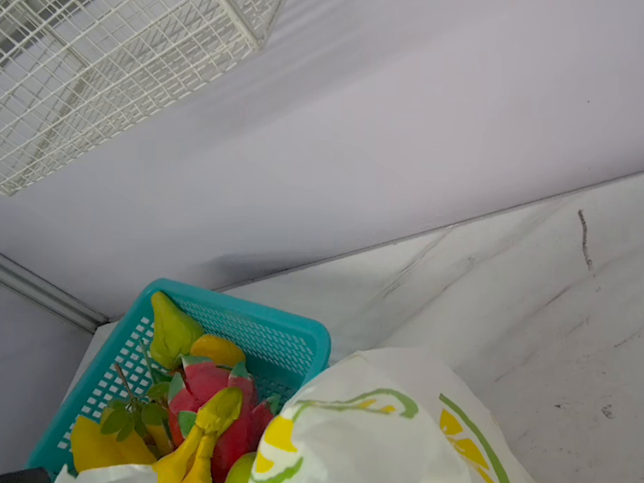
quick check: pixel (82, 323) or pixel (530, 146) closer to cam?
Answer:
pixel (530, 146)
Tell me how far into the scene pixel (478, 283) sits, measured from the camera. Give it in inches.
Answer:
approx. 18 in
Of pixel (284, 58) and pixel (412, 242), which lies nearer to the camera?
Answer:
pixel (284, 58)
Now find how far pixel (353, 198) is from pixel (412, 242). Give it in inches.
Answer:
approx. 3 in
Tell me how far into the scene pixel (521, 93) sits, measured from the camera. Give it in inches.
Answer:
approx. 16 in
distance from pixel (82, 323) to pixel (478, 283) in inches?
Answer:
approx. 30 in
